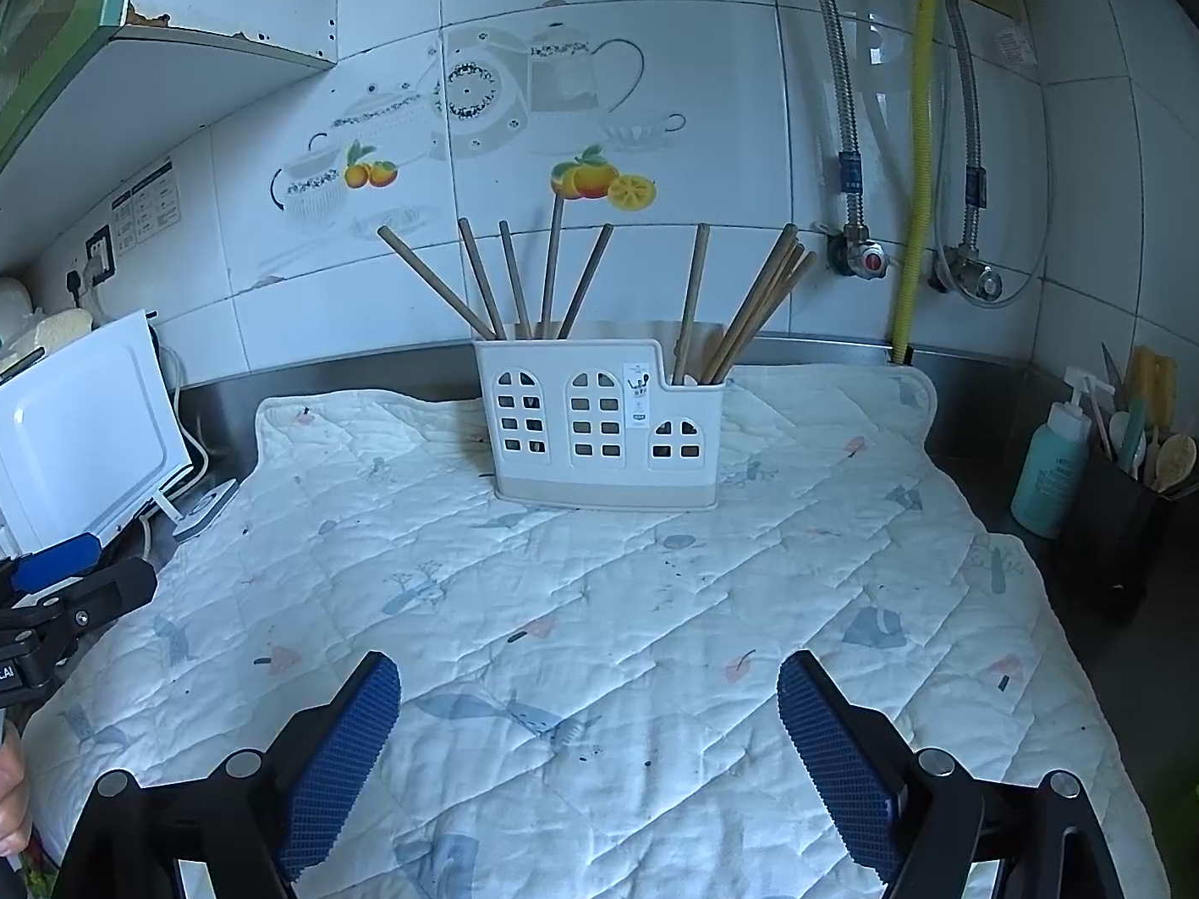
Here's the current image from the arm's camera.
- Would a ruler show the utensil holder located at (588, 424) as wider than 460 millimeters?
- No
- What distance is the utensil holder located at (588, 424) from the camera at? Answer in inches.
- 15.8 inches
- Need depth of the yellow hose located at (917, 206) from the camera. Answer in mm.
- 359 millimeters
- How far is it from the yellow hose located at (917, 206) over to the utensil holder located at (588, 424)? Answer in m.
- 0.393 meters
